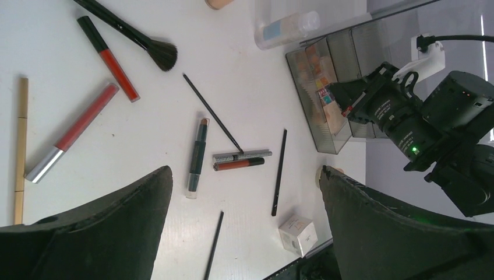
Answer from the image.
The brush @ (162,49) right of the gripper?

No.

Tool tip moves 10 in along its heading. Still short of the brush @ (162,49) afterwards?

No.

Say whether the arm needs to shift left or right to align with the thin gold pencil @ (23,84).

Left.

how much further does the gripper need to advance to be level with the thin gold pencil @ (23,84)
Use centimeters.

~12.1 cm.

